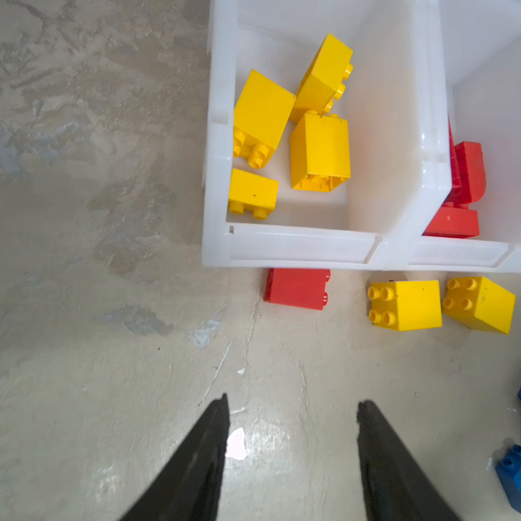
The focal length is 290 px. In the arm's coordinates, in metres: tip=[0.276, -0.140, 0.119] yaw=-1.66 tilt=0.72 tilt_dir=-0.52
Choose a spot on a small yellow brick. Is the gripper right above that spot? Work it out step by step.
Small yellow brick: pixel (252, 194)
Going straight down, the gripper lands at: (244, 365)
Gap right in the picture: about -0.002 m
Gap up in the picture: about 0.101 m
Picture right, in the arm's axes = (cos(yaw), sin(yaw)) = (cos(-1.66), sin(-1.66)) = (-0.089, -0.996)
Picture up, in the arm's axes = (-sin(yaw), cos(yaw)) = (0.996, -0.089)
Move = gap right * picture right + gap up * picture up = -0.002 * (-0.089, -0.996) + 0.101 * (0.996, -0.089) = (0.101, -0.007) m
Goal = tip + move = (0.276, -0.140) + (0.101, -0.007) = (0.377, -0.147) m
Length of the move = sqrt(0.101^2 + (-0.007)^2) = 0.101 m
Lined up (within 0.02 m)? 0.101 >= 0.02, so no
